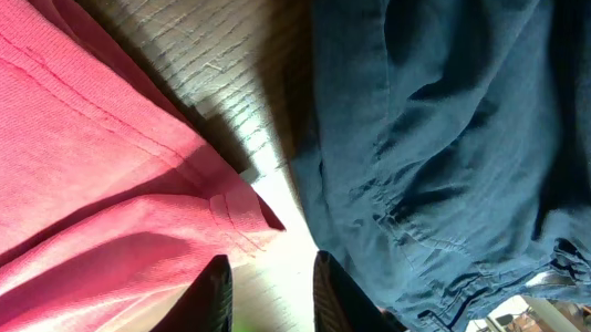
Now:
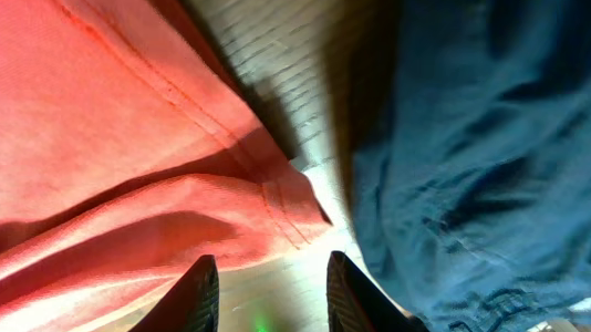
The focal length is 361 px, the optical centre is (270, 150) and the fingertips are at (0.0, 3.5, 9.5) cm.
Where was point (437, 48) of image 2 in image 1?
[346, 60]
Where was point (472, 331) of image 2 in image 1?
[440, 318]
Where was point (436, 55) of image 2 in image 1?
[346, 66]
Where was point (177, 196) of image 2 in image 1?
[131, 218]
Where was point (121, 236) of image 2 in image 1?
[79, 263]
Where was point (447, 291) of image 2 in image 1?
[409, 282]
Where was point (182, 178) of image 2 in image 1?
[133, 201]
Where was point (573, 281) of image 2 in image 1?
[523, 259]
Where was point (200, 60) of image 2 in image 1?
[132, 88]
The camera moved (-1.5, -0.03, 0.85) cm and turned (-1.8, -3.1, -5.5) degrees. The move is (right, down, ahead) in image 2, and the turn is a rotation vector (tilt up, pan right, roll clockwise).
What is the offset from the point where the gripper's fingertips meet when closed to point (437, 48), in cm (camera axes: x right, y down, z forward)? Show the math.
Same point in image 1: (346, 60)
Lens distortion: small
Corrected for the turn = (346, 60) rotated by (1.8, 3.1, 5.5) degrees = (376, 55)
Disparity in x = 376 - 437 = -61 px
Pixels from centre = 376 - 270 = 106 px
Depth = (focal length · move right - pixels from centre · move ahead) / disparity = (361 · (-1.5) - 106 · 0.85) / (-61) = (-541.5 - 90.1) / (-61) = -631.6 / (-61) = 10.4 cm
Right of the camera = (x - centre x) · depth / focal length = (437 - 270) · 10.4 / 361 = 4.8 cm
Down from the camera = (y - centre y) · depth / focal length = (48 - 150) · 10.4 / 361 = -2.9 cm
From the fingertips = (right, down, depth) - fingertips = (4.8, -2.9, 10.4) - (0.0, 3.5, 9.5) = (4.8, -6.4, 0.9) cm
Between the fingers? no
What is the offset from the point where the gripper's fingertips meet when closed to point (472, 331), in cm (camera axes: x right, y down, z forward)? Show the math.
Same point in image 1: (440, 318)
Lens distortion: small
Corrected for the turn = (440, 318) rotated by (1.8, 3.1, 5.5) degrees = (445, 325)
Disparity in x = 445 - 472 = -27 px
Pixels from centre = 445 - 270 = 175 px
Depth = (focal length · move right - pixels from centre · move ahead) / disparity = (361 · (-1.5) - 175 · 0.85) / (-27) = (-541.5 - 148.75) / (-27) = -690.25 / (-27) = 25.6 cm
Right of the camera ≈ 14.5 cm
Down from the camera ≈ 13.1 cm
From the fingertips = (right, down, depth) - fingertips = (14.5, 13.1, 25.6) - (0.0, 3.5, 9.5) = (14.5, 9.6, 16.1) cm
Between the fingers? no
